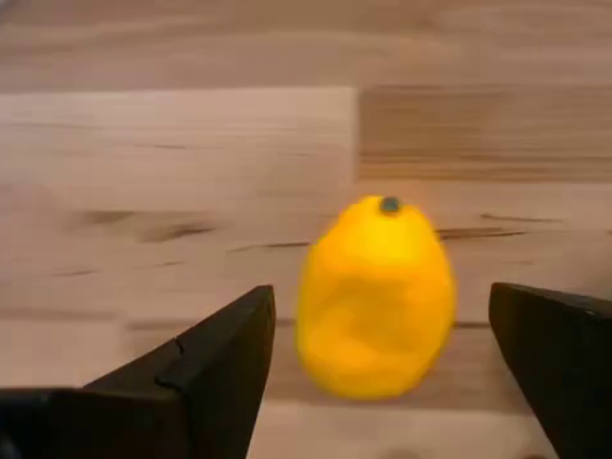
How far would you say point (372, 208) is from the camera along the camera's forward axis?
13.0 cm

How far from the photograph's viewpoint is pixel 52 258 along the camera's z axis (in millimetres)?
190

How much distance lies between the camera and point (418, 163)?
144 mm

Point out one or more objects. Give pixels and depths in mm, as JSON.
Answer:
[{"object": "lemon", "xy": [376, 297], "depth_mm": 124}]

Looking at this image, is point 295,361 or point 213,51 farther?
point 295,361

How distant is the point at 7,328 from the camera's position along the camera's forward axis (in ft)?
0.689

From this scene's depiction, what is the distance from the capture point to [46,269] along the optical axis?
193 millimetres

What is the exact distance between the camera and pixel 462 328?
0.533ft

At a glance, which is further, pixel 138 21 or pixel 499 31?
pixel 138 21

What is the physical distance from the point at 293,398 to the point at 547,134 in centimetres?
15.3

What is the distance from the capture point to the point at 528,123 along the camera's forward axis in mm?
132

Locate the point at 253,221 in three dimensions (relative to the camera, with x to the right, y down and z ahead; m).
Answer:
(-0.020, -0.003, 0.165)

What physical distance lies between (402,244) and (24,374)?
0.206 m

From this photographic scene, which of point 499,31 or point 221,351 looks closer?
point 221,351

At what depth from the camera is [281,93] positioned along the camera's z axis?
0.146 metres

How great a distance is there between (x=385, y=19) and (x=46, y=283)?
0.182m

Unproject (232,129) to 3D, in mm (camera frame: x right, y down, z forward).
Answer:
(-26, -37, 154)

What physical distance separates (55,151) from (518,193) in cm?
17.8
